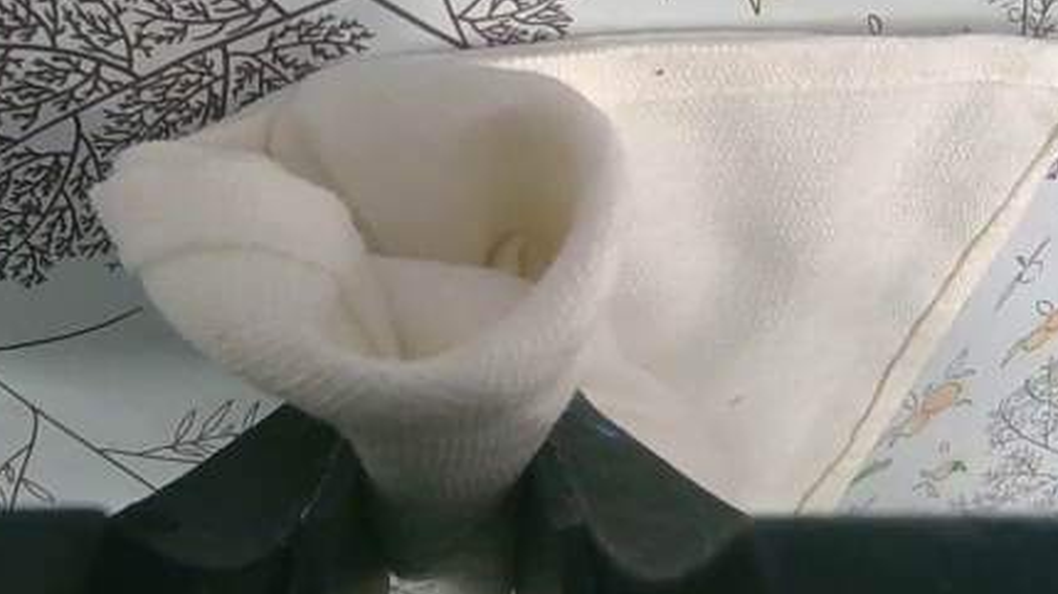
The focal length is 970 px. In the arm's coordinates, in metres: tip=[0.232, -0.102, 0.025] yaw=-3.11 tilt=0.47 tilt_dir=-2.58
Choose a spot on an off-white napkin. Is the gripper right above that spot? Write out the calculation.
Off-white napkin: at (721, 235)
Going straight down, the gripper lands at: (425, 306)
Offset right in the image ≈ 0.054 m
Offset up in the image ≈ 0.000 m
Image right, in the arm's axes = (cos(yaw), sin(yaw)) = (cos(-3.11), sin(-3.11)) = (-1.000, -0.032)
Image up, in the arm's axes = (-sin(yaw), cos(yaw)) = (0.032, -1.000)
Move = offset right × image right + offset up × image up = 0.054 × (-1.000, -0.032) + 0.000 × (0.032, -1.000) = (-0.054, -0.002) m
Target = tip + move = (0.232, -0.102) + (-0.054, -0.002) = (0.178, -0.104) m
Length of the move = √((-0.054)² + (-0.002)²) = 0.054 m
Lined up (within 0.02 m)? 0.054 ≥ 0.02, so no
